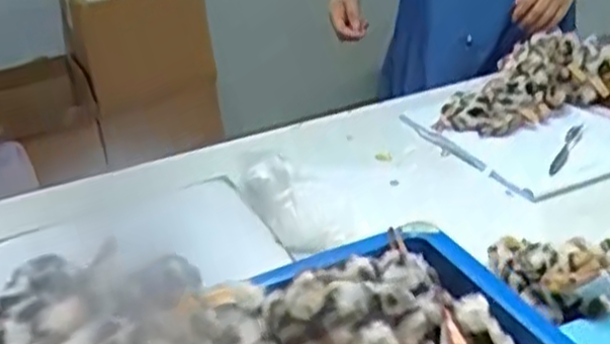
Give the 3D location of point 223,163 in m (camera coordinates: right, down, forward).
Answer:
(-0.118, -0.012, 1.078)

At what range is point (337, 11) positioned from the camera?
123.0 cm

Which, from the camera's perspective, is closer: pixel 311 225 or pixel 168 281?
pixel 168 281

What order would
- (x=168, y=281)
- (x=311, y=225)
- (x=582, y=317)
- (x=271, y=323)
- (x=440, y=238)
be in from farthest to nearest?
1. (x=311, y=225)
2. (x=582, y=317)
3. (x=440, y=238)
4. (x=271, y=323)
5. (x=168, y=281)

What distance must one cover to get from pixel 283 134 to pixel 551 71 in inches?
15.31

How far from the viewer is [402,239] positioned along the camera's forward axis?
57.7 cm

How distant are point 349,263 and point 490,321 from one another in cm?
12.7

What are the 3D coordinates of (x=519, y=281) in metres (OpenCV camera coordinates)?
(0.197, 0.101, 0.694)

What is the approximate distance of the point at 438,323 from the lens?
462 mm

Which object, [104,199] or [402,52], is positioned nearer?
[104,199]

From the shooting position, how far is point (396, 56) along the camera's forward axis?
152.7 cm

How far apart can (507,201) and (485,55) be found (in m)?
0.61

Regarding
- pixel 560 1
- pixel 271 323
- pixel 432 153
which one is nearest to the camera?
pixel 271 323

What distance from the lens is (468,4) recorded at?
1.38m

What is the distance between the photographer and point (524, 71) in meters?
1.09

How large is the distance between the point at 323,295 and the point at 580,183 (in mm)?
538

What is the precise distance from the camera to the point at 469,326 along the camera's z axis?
457 mm

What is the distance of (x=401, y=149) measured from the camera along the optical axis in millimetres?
1019

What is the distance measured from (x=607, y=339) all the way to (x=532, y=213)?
24.7 cm

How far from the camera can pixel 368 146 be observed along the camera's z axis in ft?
3.37

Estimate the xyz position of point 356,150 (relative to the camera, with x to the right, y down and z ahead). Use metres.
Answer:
(0.069, -0.029, 1.005)

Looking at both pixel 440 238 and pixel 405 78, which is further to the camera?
pixel 405 78

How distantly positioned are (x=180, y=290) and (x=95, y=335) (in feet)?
0.20
